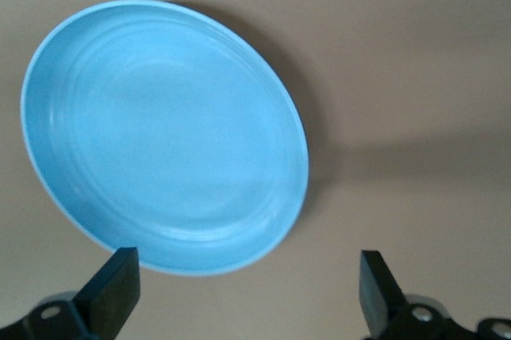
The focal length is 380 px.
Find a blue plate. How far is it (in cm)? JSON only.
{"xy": [163, 135], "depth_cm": 27.1}
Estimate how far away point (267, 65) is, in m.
0.219
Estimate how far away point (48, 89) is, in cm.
25.9
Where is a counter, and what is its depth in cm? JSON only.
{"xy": [451, 32], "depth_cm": 21.7}
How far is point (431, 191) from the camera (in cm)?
25.7
